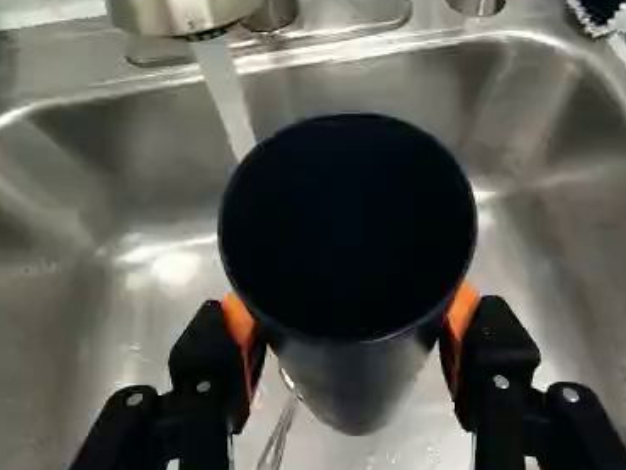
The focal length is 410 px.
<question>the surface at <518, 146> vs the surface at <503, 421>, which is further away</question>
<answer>the surface at <518, 146></answer>
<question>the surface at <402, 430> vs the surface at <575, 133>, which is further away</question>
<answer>the surface at <402, 430></answer>
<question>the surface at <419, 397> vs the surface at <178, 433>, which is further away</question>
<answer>the surface at <419, 397></answer>
